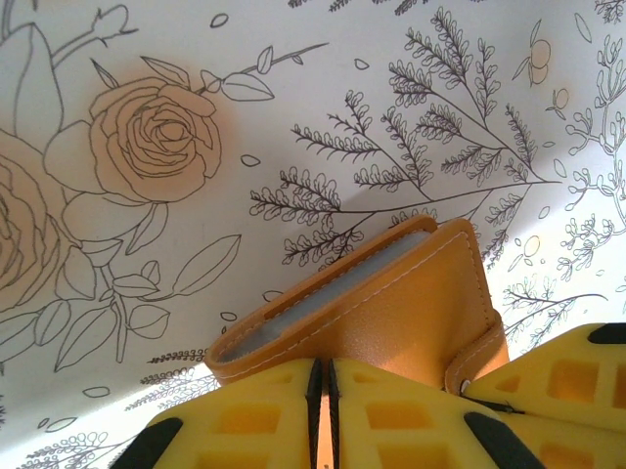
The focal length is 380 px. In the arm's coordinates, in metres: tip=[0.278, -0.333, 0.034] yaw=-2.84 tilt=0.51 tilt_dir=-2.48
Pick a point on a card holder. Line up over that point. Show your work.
Card holder: at (403, 307)
Going straight down, the gripper lands at: (292, 338)
Offset right in the image ≈ 0.022 m
Offset up in the image ≈ 0.015 m
Image right, in the arm's axes = (cos(yaw), sin(yaw)) = (cos(-2.84), sin(-2.84)) = (-0.955, -0.297)
Image up, in the arm's axes = (-sin(yaw), cos(yaw)) = (0.297, -0.955)
Move = offset right × image right + offset up × image up = 0.022 × (-0.955, -0.297) + 0.015 × (0.297, -0.955) = (-0.017, -0.021) m
Goal = tip + move = (0.278, -0.333) + (-0.017, -0.021) = (0.261, -0.354) m
Distance to move = √((-0.017)² + (-0.021)²) = 0.027 m
Lined up before moving (within 0.02 m)? 0.027 ≥ 0.02, so no
